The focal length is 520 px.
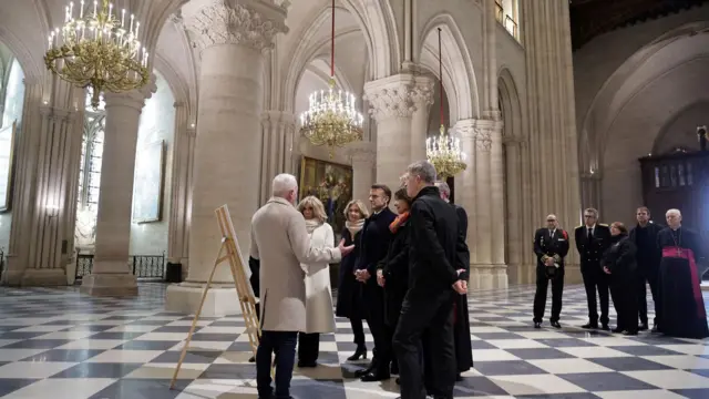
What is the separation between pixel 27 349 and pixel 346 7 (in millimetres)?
10783

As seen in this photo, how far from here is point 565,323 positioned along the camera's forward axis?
7.11m

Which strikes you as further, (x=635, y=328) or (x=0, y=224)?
(x=0, y=224)

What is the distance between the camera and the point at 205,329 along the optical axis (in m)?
5.80

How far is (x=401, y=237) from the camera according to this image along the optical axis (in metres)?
3.44

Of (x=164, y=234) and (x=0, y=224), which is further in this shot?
(x=164, y=234)

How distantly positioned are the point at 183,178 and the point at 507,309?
46.0 feet

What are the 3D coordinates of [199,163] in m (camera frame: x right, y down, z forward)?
(-2.20, -0.51, 7.35)

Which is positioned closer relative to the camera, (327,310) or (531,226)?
(327,310)

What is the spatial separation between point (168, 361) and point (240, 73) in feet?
15.1

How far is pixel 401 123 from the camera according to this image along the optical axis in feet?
39.6

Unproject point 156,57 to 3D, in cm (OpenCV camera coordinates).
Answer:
(-713, -514, 1866)

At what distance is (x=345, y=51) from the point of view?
19891 mm

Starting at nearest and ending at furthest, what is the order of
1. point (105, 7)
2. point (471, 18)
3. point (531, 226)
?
point (105, 7)
point (471, 18)
point (531, 226)

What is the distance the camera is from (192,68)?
17953 mm

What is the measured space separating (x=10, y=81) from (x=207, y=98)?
16.1 metres

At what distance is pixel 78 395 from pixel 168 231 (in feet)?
58.3

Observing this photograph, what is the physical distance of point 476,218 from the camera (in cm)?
1557

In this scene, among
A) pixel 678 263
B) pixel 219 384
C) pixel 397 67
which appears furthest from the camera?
pixel 397 67

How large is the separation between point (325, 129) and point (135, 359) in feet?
28.6

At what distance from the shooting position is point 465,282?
3055mm

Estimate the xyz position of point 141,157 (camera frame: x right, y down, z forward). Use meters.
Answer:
(-9.19, -1.79, 22.28)

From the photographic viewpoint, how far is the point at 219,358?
14.1 ft
